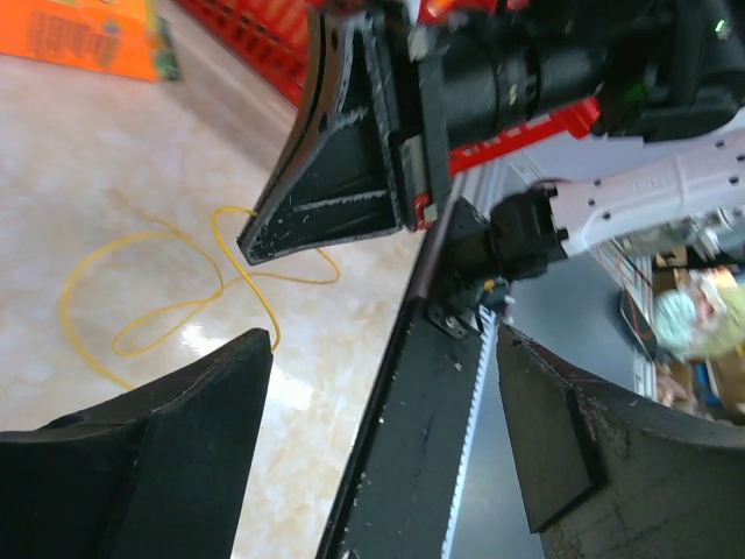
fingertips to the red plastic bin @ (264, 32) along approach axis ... 0.358 metres.
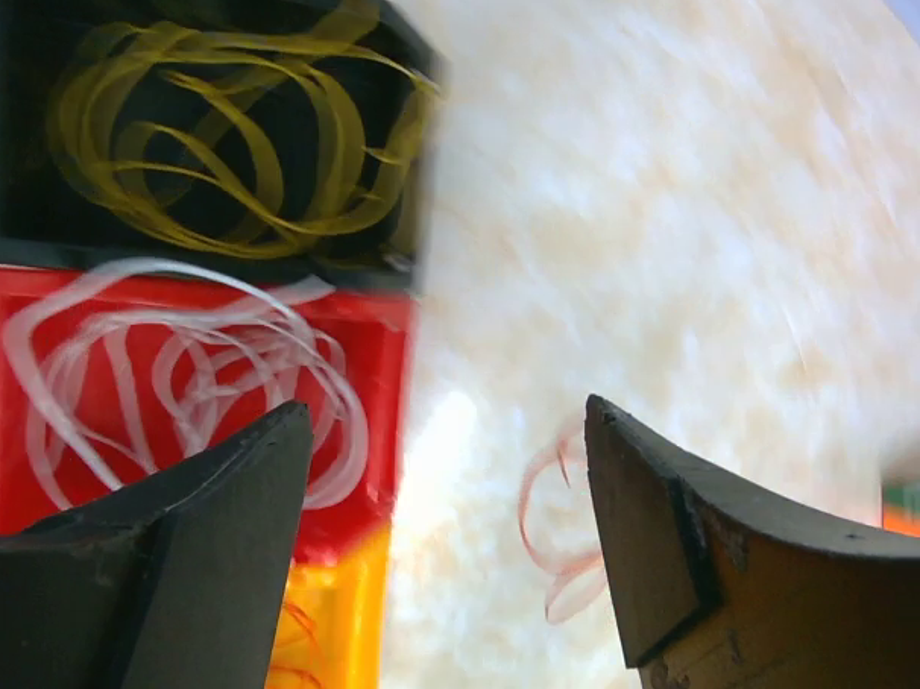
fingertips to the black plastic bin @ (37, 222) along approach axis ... 0.097 metres.
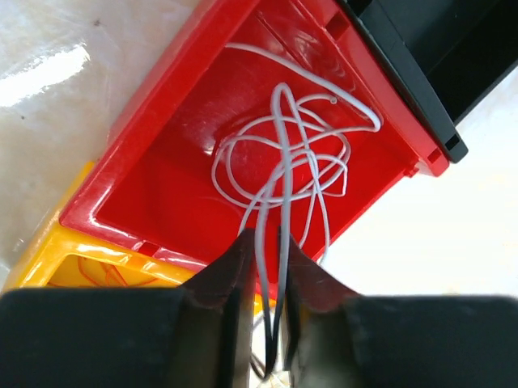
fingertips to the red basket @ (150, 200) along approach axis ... 0.013 metres.
